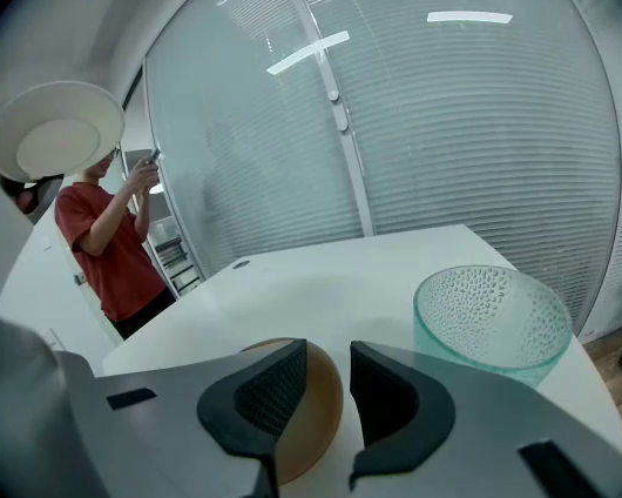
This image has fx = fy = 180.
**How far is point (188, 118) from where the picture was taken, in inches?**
26.6

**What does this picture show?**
A two-fingered gripper is held over a white table with dishware on it, while a person in a red shirt stands nearby in a room with glass partitions.

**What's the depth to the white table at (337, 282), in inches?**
11.9

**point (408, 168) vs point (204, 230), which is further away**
point (204, 230)

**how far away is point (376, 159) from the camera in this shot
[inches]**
18.3

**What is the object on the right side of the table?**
It is a translucent teal bowl with a bumpy, droplet-like texture.

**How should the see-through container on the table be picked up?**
Grip the rim gently and keep it level.

